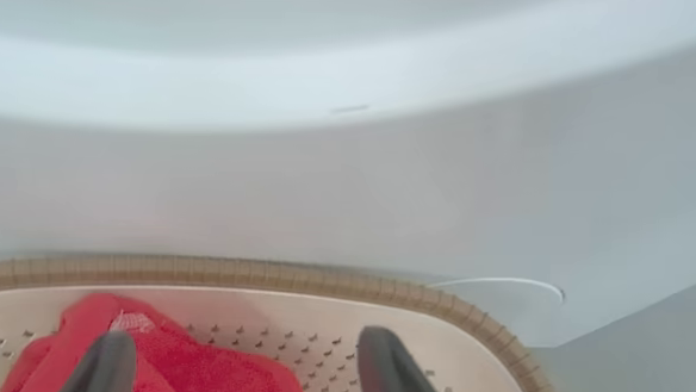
Prompt: Identify the one closer to the camera: the point at (548,335) or the point at (646,4).
Options: the point at (646,4) | the point at (548,335)
Response: the point at (646,4)

Prompt: Identify the one closer to the camera: the point at (633,8) or the point at (20,240).
Options: the point at (633,8) | the point at (20,240)
Response: the point at (633,8)

Prompt: Identify the one closer to the camera: the point at (290,78) or the point at (284,228).
Options: the point at (284,228) | the point at (290,78)
Response: the point at (290,78)

Prompt: How far from the camera would you say the point at (367,74) is?
Options: 112 millimeters | 67 millimeters | 187 millimeters | 40 millimeters
Response: 187 millimeters

Prompt: Estimate the real-world distance between the point at (20,240) and the point at (633,8).
Options: 440 millimeters | 124 millimeters | 233 millimeters
Response: 233 millimeters

